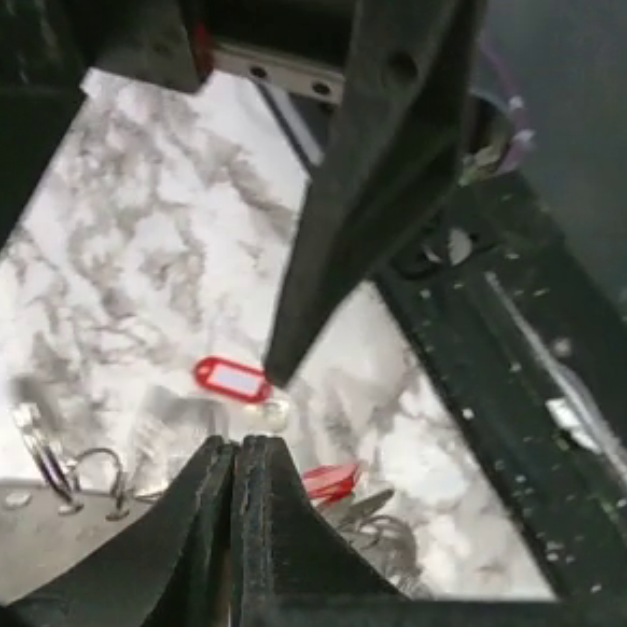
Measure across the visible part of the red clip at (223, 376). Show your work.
Physical size ≈ 4.8 cm
Edges: (193, 368), (270, 390)
Size in pixels = √((270 - 193)² + (390 - 368)²) = 80 px
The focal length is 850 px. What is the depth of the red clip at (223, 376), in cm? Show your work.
Depth = focal length × physical size / size in pixels = 850 × 4.8 / 80 = 51.0 cm
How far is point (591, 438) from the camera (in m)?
0.483
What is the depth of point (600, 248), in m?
0.550
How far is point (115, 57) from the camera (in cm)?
25.3
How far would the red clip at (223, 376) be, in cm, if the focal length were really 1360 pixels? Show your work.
Depth = focal length × physical size / size in pixels = 1360 × 4.8 / 80 = 81.6 cm
